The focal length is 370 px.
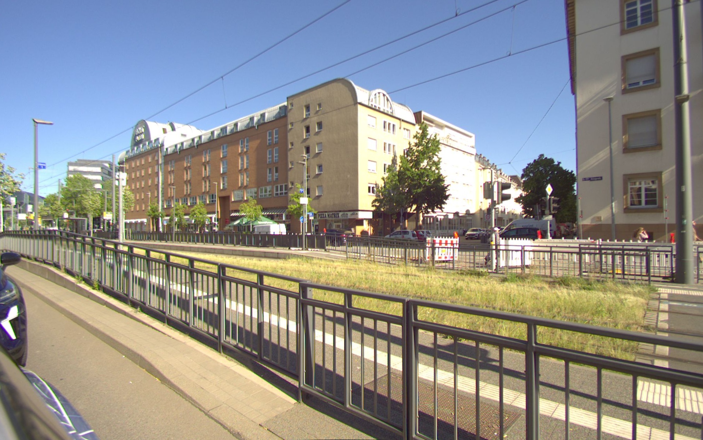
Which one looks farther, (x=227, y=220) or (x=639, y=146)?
(x=227, y=220)

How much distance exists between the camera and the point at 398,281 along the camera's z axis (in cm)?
1028

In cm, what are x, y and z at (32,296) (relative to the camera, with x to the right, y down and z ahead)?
(-685, 164, 798)

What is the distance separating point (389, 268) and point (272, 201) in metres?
44.2

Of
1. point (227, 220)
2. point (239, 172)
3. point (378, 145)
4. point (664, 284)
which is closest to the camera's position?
point (664, 284)

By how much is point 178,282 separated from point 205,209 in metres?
64.9

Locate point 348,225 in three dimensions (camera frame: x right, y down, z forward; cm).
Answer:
(23, 78, 4558)

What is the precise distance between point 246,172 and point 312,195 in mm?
17273

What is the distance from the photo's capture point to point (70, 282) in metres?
7.79

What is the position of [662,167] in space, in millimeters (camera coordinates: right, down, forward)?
(16188, -2566, 18676)

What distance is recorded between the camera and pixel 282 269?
13.8 metres

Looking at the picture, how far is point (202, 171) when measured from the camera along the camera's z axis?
69682mm

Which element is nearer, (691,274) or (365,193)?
(691,274)

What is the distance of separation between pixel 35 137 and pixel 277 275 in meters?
9.48

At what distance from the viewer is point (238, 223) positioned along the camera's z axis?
51857 millimetres

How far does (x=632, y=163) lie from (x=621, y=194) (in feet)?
5.44

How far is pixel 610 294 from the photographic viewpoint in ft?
25.9

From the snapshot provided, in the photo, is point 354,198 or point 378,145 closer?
point 354,198

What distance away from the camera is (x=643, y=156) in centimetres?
1918

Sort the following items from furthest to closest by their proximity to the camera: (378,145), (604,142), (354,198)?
(378,145)
(354,198)
(604,142)

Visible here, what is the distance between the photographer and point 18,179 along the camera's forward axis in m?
23.4

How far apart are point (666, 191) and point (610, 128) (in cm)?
416

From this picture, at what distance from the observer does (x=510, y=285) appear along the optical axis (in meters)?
9.09
